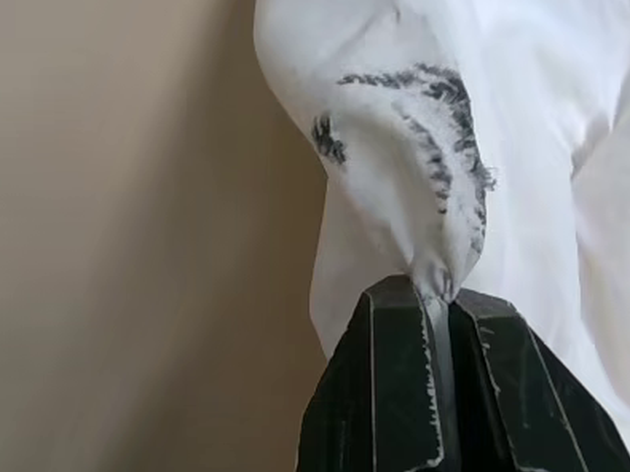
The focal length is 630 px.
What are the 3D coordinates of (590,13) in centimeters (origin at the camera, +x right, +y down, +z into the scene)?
(10.8, -8.7, 23.8)

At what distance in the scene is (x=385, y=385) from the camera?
66 millimetres

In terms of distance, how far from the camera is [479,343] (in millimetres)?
70

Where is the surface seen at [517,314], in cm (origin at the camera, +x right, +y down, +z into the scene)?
(2.4, 0.9, 7.4)

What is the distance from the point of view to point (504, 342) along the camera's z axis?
0.070 meters

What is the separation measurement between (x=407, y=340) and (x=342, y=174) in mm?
28

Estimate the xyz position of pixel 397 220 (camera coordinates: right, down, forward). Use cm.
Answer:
(1.2, -0.2, 8.5)

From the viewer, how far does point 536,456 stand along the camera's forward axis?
0.058m

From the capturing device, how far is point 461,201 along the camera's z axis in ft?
0.268

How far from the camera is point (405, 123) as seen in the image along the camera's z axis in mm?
86

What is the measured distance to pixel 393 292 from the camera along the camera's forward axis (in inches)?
3.08

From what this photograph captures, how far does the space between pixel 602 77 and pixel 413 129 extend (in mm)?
183

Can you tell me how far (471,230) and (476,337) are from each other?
17 millimetres

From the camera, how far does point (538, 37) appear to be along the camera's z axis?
213 mm

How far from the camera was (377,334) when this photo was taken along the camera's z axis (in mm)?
72
